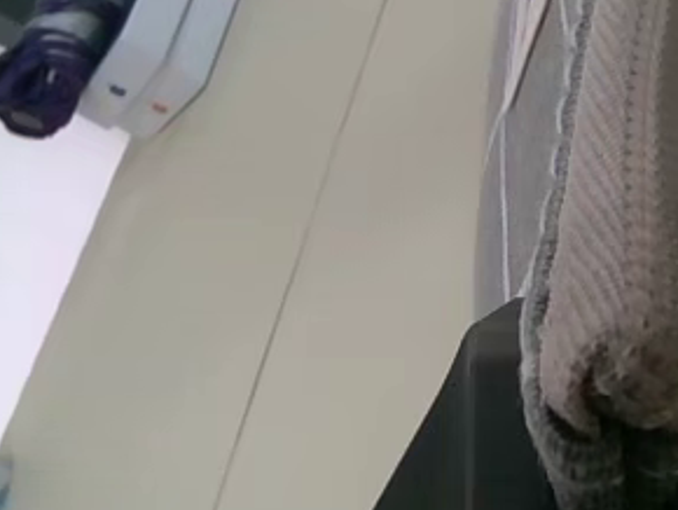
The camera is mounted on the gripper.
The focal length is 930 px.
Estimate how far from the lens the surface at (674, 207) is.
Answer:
roughly 2.4 in
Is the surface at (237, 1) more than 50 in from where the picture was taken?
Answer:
no
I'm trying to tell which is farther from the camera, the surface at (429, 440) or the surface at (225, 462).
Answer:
the surface at (225, 462)
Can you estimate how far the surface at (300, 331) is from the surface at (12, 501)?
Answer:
roughly 12.4 in
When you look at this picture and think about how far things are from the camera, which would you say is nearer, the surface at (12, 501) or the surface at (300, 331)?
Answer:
the surface at (300, 331)
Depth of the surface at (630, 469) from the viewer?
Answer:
roughly 2.4 in
